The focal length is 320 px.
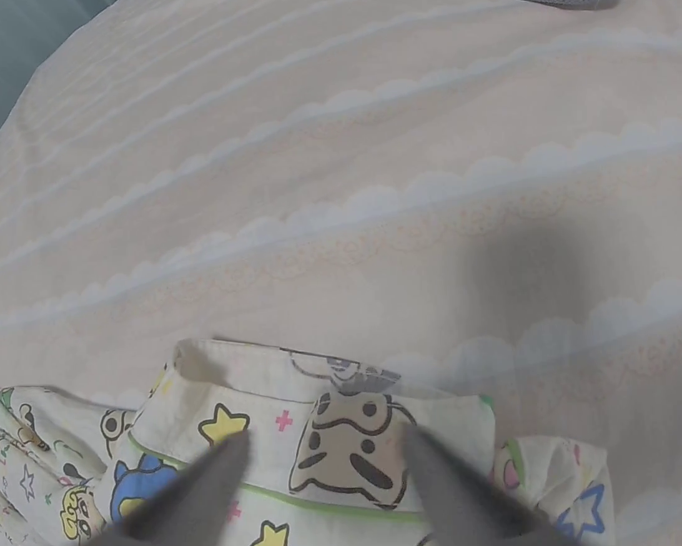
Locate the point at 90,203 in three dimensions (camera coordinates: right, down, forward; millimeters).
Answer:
(-222, -61, 234)

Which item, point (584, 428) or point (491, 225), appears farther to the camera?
point (491, 225)

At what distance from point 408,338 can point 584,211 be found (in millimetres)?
96

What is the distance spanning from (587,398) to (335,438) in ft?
0.31

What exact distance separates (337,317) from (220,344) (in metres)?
0.06

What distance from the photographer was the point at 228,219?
172mm

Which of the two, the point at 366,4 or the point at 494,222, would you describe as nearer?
the point at 494,222

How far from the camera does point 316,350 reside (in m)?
0.13

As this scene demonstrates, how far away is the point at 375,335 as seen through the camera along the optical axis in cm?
13.0

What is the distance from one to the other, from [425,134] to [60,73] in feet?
2.91

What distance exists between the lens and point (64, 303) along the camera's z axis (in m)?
0.20

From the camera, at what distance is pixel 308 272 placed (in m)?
0.15

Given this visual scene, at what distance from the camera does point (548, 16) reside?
0.17 meters

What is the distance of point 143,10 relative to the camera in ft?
1.50

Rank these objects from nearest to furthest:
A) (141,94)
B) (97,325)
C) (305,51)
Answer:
(97,325) → (305,51) → (141,94)

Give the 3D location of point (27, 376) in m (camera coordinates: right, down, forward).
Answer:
(-0.255, 0.087, 0.187)

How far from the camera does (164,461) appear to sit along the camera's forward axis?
0.371 ft

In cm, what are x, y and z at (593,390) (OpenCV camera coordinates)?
(9.5, 4.3, 10.0)

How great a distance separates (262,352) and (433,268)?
0.08 metres

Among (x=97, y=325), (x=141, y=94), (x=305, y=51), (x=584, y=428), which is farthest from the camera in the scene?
(x=141, y=94)

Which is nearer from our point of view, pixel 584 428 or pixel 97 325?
pixel 584 428

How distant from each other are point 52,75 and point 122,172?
0.76 metres

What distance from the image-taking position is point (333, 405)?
0.366 feet
